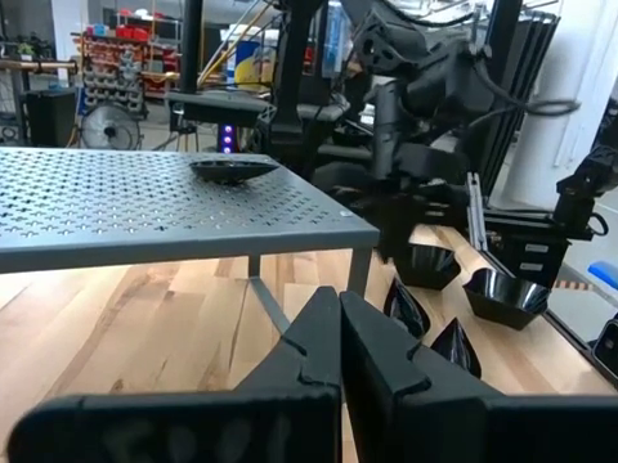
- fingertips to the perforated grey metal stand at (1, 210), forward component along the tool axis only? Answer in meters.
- 0.129 m
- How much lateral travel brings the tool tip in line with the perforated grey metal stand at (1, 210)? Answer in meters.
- 0.183 m to the left
